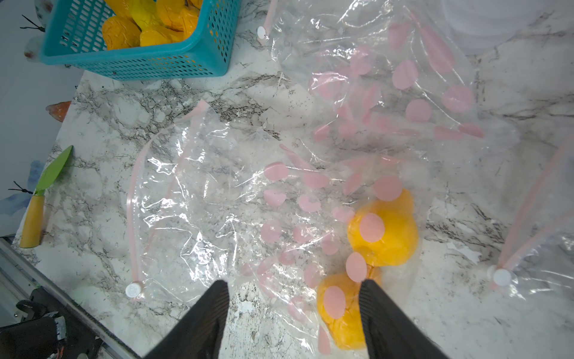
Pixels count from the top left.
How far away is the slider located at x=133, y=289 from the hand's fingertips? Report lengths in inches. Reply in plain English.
The fingertips are 8.9 inches from the slider located at x=133, y=289.
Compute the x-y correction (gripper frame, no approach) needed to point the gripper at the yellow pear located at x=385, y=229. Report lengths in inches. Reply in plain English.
The alignment correction needed for the yellow pear located at x=385, y=229 in the end effector's frame is 3.5 inches right and 1.4 inches down.
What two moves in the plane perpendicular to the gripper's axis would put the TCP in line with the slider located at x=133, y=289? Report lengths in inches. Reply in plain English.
In the tool frame, pointing the fingers straight at the slider located at x=133, y=289 calls for a shift of 6.9 inches left and 4.5 inches down.
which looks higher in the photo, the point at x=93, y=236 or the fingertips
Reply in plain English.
In the photo, the point at x=93, y=236 appears higher than the fingertips.
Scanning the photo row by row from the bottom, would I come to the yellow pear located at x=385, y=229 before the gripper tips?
No.
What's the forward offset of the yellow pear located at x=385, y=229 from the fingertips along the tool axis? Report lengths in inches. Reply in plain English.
3.4 inches in the pointing direction.
